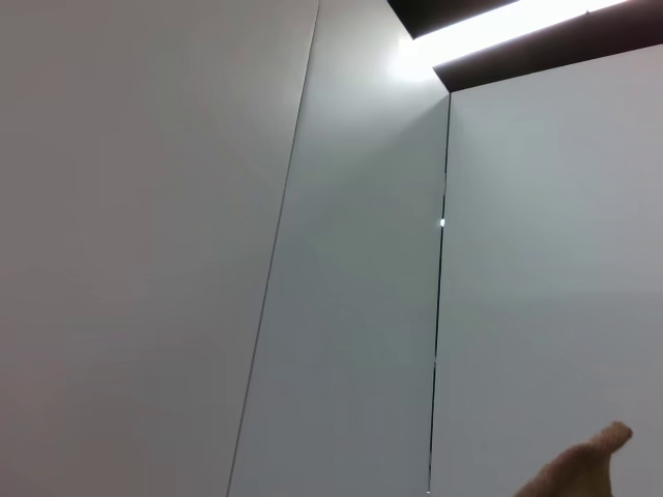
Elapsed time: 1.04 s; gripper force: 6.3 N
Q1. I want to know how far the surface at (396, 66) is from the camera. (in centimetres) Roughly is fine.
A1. 106 centimeters

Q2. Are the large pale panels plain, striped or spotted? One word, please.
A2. Plain

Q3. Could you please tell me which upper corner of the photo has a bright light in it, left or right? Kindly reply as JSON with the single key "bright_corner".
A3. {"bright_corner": "right"}

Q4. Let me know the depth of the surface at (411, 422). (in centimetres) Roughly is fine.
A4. 95 centimeters

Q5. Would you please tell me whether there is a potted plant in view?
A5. No, there is no potted plant in view.

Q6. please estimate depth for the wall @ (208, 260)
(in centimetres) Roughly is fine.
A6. 61 centimeters

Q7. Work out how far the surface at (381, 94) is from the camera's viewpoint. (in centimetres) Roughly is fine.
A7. 100 centimeters

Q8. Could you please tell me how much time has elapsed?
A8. The elapsed time is 1.04 s.

